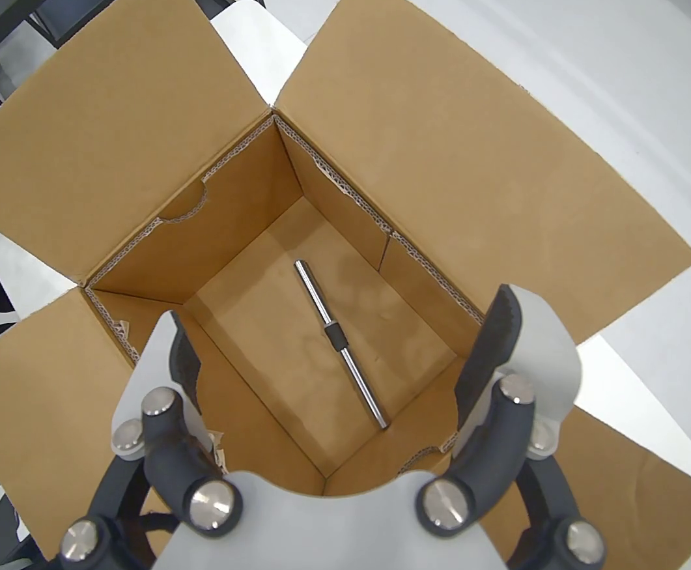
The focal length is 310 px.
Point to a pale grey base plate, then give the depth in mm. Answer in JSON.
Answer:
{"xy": [329, 550], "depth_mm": 53}

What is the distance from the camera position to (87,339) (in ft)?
0.811

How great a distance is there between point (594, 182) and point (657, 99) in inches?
58.68

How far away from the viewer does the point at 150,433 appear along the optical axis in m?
0.073

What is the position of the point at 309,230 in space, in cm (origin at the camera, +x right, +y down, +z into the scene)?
(-5.0, -6.4, 41.2)

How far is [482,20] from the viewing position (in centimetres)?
115.0

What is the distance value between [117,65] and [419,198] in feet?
0.780

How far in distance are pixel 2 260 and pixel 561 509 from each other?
69.0cm

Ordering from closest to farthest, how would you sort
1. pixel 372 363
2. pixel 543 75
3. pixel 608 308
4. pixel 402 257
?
pixel 608 308 → pixel 402 257 → pixel 372 363 → pixel 543 75

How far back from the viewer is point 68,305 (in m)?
0.253

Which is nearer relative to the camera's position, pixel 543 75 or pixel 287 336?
pixel 287 336

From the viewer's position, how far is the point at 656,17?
110.8 centimetres

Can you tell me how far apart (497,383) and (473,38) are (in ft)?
4.959

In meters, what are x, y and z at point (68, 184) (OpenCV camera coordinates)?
(-0.212, -0.075, 0.229)

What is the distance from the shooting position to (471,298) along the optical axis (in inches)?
8.91

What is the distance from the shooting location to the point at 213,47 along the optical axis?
229 millimetres

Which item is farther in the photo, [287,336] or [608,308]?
[287,336]

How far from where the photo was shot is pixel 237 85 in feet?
0.813
